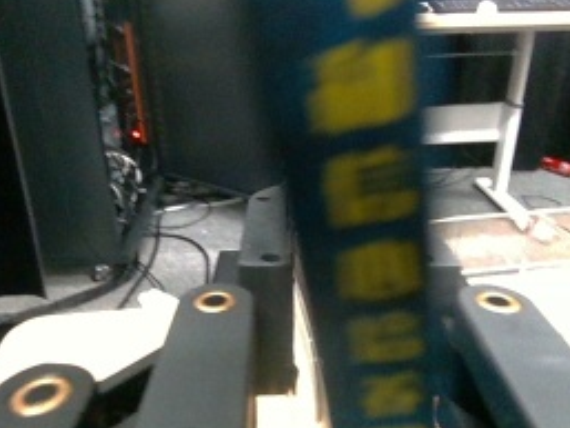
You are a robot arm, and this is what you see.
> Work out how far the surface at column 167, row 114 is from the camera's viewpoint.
That's 1.84 metres.
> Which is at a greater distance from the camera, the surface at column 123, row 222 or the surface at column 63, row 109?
Farther: the surface at column 123, row 222
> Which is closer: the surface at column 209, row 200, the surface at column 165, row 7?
The surface at column 165, row 7.
